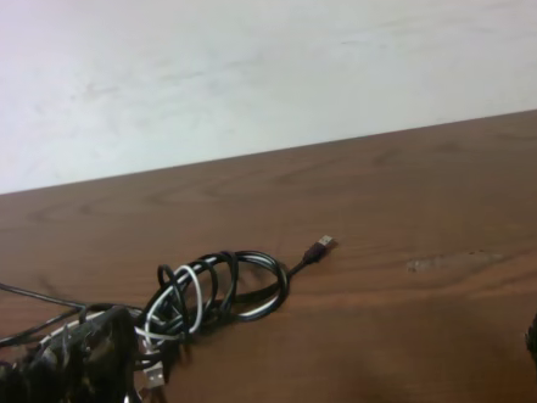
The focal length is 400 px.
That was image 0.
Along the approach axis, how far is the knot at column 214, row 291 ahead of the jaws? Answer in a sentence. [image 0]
The axial distance from the jaws to the knot at column 214, row 291 is 0.21 m.
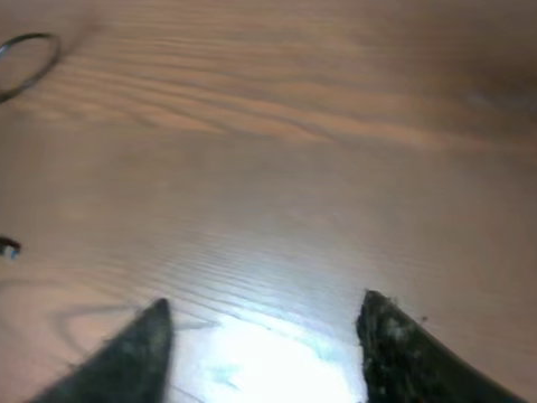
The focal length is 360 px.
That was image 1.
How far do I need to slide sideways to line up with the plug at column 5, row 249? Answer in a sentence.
Laterally, the plug at column 5, row 249 lies away from the gripper tips by 0.29 m left.
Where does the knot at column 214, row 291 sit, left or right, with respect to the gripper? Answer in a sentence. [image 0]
To line up with the knot at column 214, row 291, the gripper must shift left.
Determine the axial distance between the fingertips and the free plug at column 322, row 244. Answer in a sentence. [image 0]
The fingertips would draw level with the free plug at column 322, row 244 after a forward move of 0.27 m.
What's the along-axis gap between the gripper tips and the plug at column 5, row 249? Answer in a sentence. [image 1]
Ignoring sideways offset, the plug at column 5, row 249 is ahead of the fingertips along the approach axis by 0.28 m.
